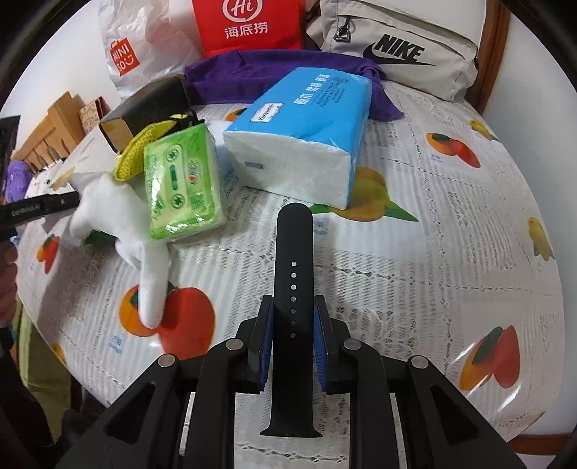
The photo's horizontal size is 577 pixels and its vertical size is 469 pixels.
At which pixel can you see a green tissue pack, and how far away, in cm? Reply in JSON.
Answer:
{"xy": [179, 184], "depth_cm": 12.7}

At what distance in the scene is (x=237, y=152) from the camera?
0.143 metres

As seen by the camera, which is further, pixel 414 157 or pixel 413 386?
pixel 414 157

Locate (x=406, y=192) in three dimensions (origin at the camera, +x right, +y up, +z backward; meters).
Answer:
(0.097, 0.045, -0.169)

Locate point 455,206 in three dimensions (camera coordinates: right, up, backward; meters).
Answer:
(0.149, 0.035, -0.162)

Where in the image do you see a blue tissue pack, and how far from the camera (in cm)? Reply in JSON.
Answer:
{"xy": [307, 127], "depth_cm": 12.3}

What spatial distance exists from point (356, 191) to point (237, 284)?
0.114 m

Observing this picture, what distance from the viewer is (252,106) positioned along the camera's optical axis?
14.3cm

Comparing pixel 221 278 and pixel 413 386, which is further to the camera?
pixel 221 278

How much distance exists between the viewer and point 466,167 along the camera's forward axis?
19.1 centimetres

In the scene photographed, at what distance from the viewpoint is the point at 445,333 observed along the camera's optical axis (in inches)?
4.41

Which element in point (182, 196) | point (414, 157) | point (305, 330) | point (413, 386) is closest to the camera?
point (413, 386)

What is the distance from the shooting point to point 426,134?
218mm

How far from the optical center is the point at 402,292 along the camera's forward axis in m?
0.129

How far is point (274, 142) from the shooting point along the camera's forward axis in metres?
0.126

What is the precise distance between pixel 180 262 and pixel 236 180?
0.279ft

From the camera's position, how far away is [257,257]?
0.144 metres

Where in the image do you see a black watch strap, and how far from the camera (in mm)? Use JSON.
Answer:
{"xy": [293, 289], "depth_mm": 113}

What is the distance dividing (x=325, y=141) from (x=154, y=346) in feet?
0.554

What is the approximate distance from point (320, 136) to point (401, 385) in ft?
0.431
